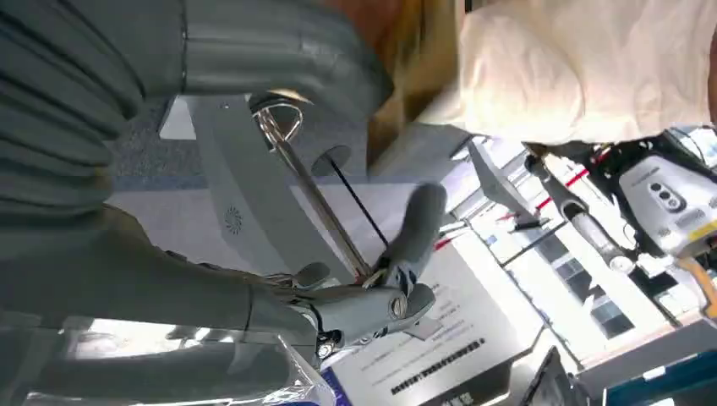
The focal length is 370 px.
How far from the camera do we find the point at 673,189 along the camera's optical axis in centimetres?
127.2

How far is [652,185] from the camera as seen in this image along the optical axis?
1310mm

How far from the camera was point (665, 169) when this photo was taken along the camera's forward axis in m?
1.295

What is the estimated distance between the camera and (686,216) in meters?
1.240

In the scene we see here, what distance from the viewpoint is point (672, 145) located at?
1337 millimetres

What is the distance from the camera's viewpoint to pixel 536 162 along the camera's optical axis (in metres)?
1.713

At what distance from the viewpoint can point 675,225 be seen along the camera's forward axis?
1.257m

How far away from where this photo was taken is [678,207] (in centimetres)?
125.7

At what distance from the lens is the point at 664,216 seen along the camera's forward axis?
50.42 inches

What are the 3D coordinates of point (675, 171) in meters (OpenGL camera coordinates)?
(1.118, 0.122, -1.281)
